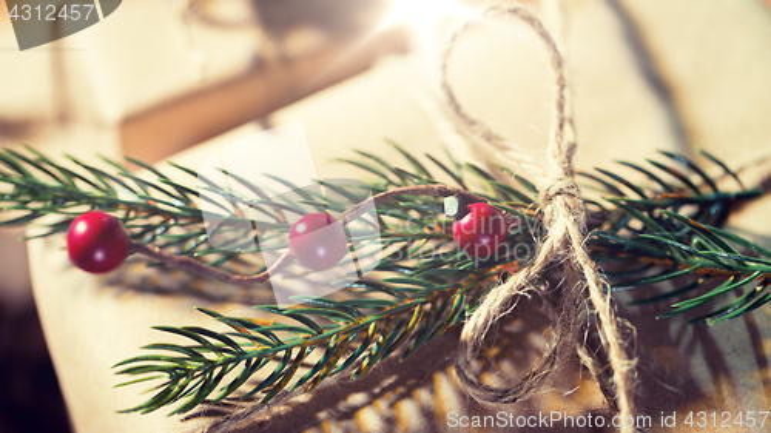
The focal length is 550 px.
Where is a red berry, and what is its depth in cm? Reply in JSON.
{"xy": [96, 242], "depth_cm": 10.5}
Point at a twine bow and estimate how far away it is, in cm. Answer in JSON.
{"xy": [549, 250], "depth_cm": 9.4}
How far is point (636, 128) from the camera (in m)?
0.138
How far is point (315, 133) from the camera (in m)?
0.152
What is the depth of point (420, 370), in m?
0.112
